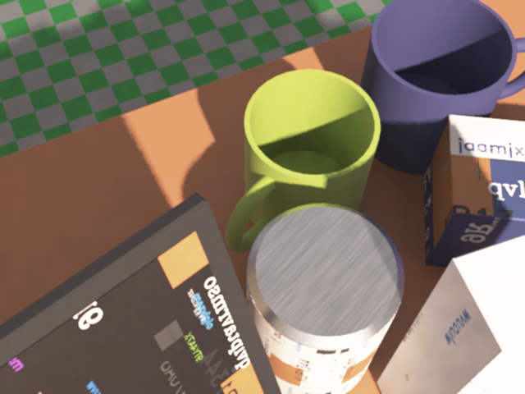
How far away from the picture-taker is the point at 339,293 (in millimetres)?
309

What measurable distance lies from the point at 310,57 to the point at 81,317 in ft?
1.12

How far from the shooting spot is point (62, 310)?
8.95 inches

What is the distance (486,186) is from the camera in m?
0.39

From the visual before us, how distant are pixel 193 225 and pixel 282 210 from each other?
0.16 metres

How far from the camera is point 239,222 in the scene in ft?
1.23

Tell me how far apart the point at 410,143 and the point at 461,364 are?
0.661ft

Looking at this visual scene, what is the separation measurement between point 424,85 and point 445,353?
10.72 inches

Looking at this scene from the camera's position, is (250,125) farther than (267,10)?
No

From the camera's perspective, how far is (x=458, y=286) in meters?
0.25

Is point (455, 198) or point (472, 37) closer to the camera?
point (455, 198)

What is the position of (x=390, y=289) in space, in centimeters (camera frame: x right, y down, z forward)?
(5.8, 4.2, 31.1)

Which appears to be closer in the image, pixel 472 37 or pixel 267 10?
pixel 472 37

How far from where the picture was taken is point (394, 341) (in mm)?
412

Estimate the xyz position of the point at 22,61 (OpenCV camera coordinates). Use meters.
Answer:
(-0.568, -0.322, 1.609)

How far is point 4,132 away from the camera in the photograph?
4.939ft

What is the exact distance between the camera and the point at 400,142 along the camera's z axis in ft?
1.47
